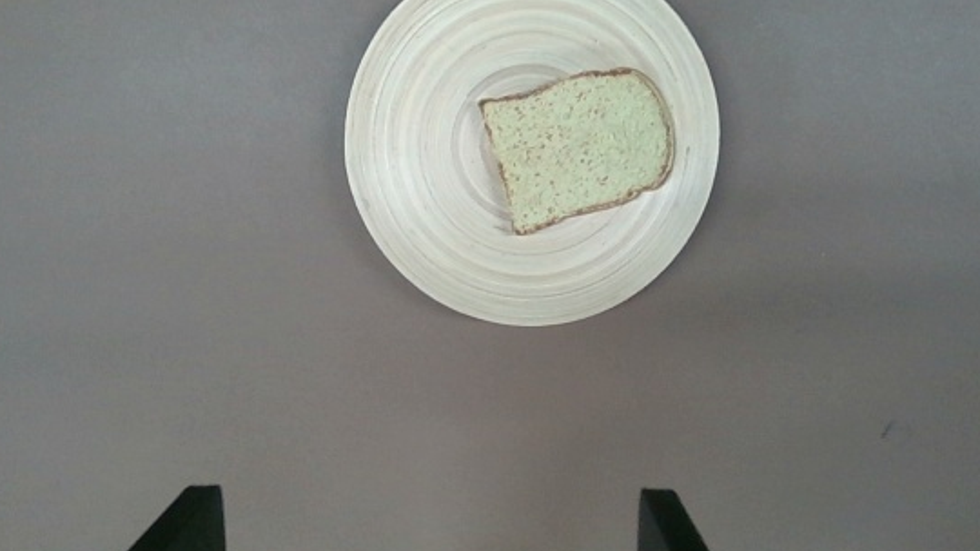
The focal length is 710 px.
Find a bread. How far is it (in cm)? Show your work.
Pixel: (581, 144)
Edges: (500, 168), (671, 120)
Apparent span = √((671 - 500)² + (168 - 120)²) = 178 px
Physical span ≈ 14.4 cm
Distance from the camera = focal length × physical span / apparent span = 710 × 14.4 / 178 = 57.4 cm
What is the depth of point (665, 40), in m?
0.553
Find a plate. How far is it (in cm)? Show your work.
Pixel: (503, 22)
Edges: (345, 138), (717, 138)
Apparent span = 717 - 345 = 372 px
Physical span ≈ 30.3 cm
Distance from the camera = focal length × physical span / apparent span = 710 × 30.3 / 372 = 57.8 cm
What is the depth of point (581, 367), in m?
0.652
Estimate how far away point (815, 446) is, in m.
0.650
